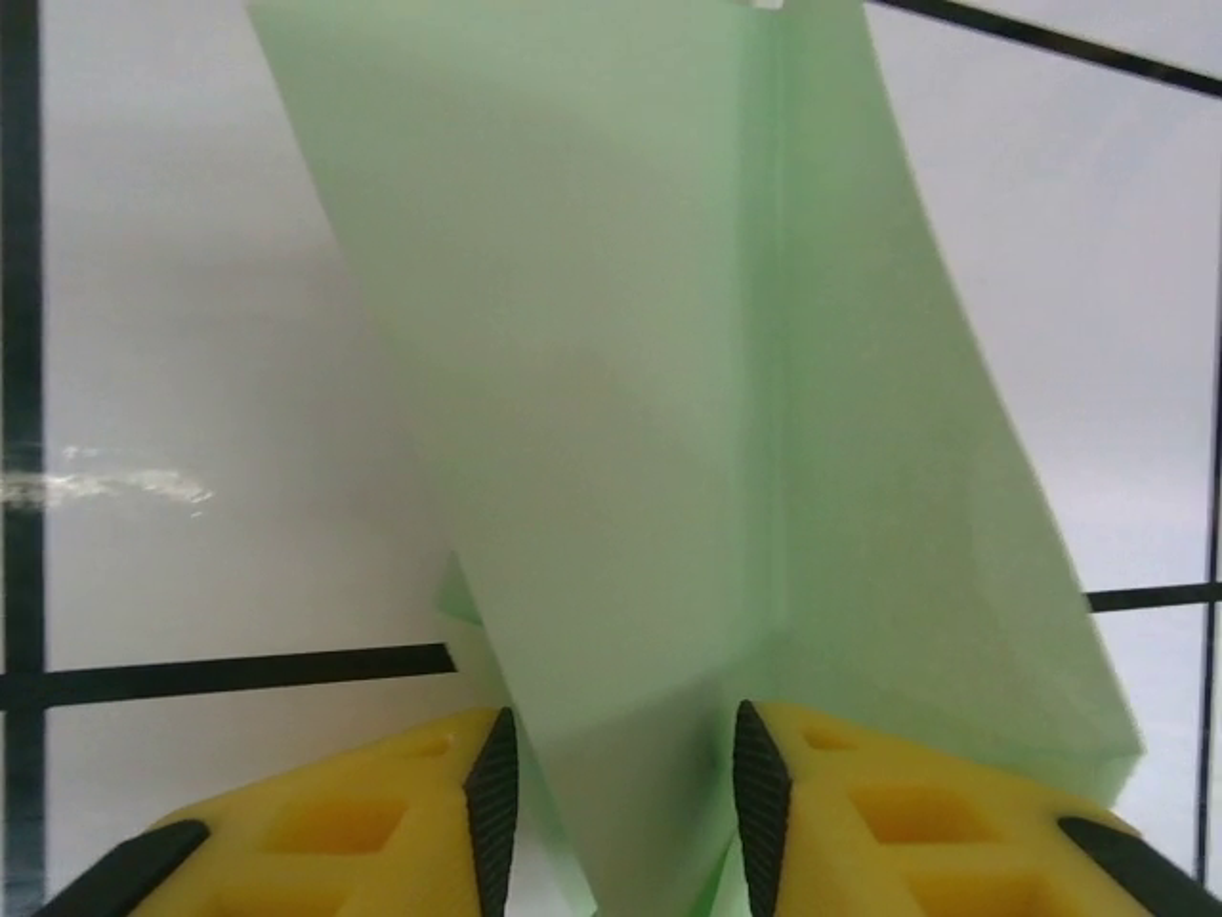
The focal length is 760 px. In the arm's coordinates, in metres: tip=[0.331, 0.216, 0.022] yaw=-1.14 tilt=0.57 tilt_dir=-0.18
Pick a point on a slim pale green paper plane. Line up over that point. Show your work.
Slim pale green paper plane: pixel (715, 438)
Where the gripper would land: (592, 711)
Offset right in the image: about 0.020 m
Offset up in the image: about 0.038 m
Image right, in the arm's axes = (cos(yaw), sin(yaw)) = (cos(-1.14), sin(-1.14)) = (0.418, -0.909)
Image up, in the arm's axes = (-sin(yaw), cos(yaw)) = (0.909, 0.418)
Move = offset right * image right + offset up * image up = 0.020 * (0.418, -0.909) + 0.038 * (0.909, 0.418) = (0.043, -0.002) m
New position = tip + move = (0.331, 0.216) + (0.043, -0.002) = (0.374, 0.214) m
Length of the move = sqrt(0.043^2 + (-0.002)^2) = 0.043 m
Already lined up (within 0.02 m)? 0.043 >= 0.02, so no
